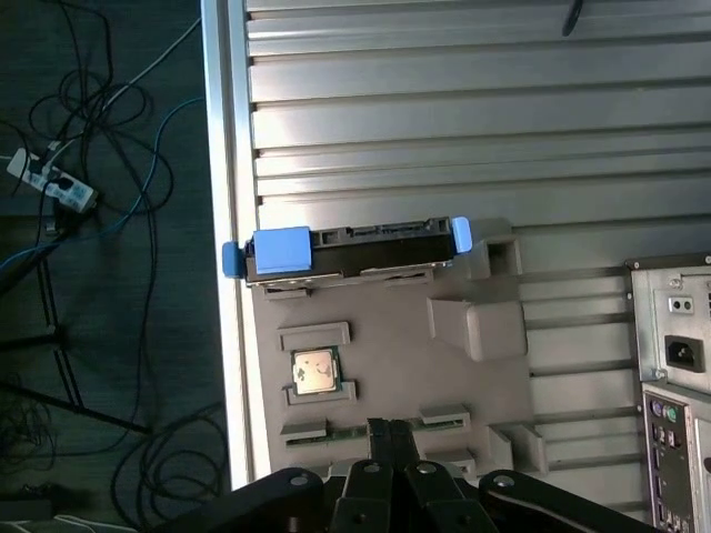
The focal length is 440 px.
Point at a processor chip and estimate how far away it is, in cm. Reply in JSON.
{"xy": [314, 366], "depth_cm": 34.6}
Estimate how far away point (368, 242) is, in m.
0.21
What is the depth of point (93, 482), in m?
1.16
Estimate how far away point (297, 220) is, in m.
0.36
